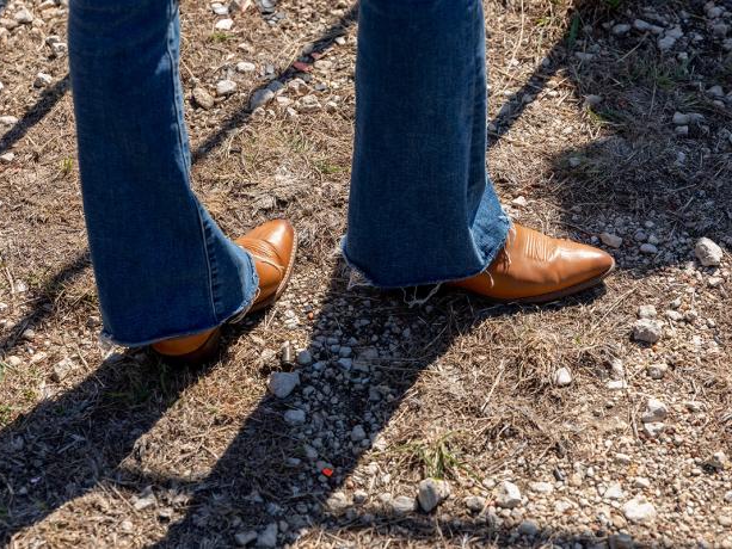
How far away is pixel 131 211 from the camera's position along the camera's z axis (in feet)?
5.51

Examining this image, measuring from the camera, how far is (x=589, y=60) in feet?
9.18

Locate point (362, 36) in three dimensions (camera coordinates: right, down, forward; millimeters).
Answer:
(-6, -409, 1638)

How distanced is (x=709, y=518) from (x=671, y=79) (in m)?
1.40

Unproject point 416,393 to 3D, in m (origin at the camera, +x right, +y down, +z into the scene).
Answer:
(0.11, 0.25, 2.01)

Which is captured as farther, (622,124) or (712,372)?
(622,124)

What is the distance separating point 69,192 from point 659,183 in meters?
1.53

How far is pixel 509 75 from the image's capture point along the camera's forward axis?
2767mm

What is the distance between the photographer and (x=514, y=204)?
7.94 ft

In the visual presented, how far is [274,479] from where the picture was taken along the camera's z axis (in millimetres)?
1866

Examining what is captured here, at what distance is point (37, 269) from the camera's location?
230 cm

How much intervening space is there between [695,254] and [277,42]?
1.39 metres

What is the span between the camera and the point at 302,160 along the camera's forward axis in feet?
8.31

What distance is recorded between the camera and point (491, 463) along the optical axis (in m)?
1.89

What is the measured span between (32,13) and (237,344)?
60.3 inches

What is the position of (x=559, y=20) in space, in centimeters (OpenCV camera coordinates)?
(59, -77, 289)

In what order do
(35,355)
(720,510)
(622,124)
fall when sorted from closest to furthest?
(720,510)
(35,355)
(622,124)

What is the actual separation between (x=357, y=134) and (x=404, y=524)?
2.45 ft

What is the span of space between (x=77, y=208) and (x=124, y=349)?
20.4 inches

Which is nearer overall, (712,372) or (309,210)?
(712,372)

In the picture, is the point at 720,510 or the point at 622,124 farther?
the point at 622,124

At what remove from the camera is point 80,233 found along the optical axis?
7.82 ft

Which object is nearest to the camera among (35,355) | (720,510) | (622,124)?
(720,510)
